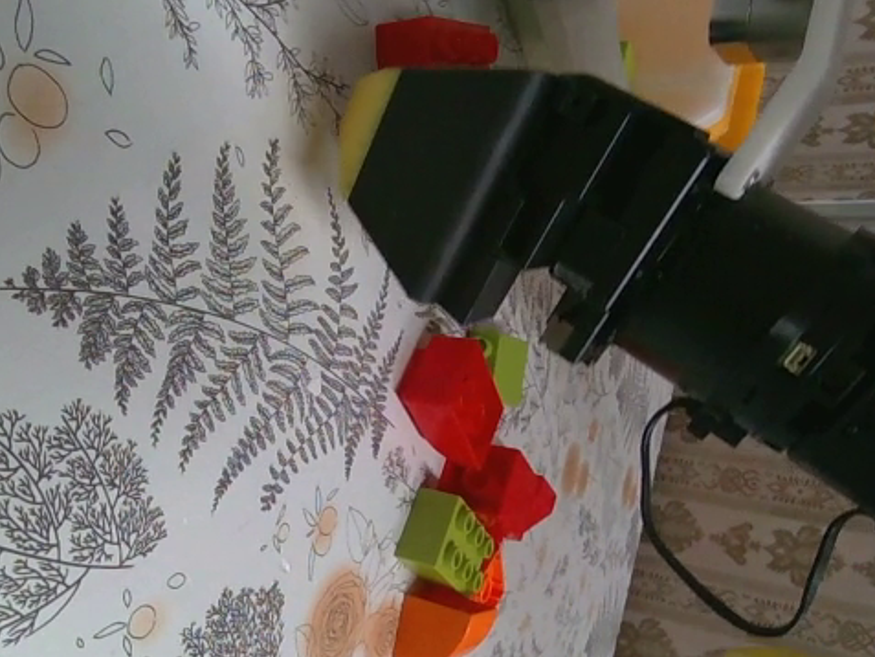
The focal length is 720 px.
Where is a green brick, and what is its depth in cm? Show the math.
Position in the image: (444, 542)
Opposite edges: (432, 581), (463, 501)
Size in pixels = sqrt((463 - 432)^2 + (581 - 501)^2) = 86 px
Real size: about 3.5 cm
Distance = focal length * real size / size in pixels = 720 * 3.5 / 86 = 29.3 cm
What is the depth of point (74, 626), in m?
0.163
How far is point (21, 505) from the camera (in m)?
0.147
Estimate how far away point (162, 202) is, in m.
0.166
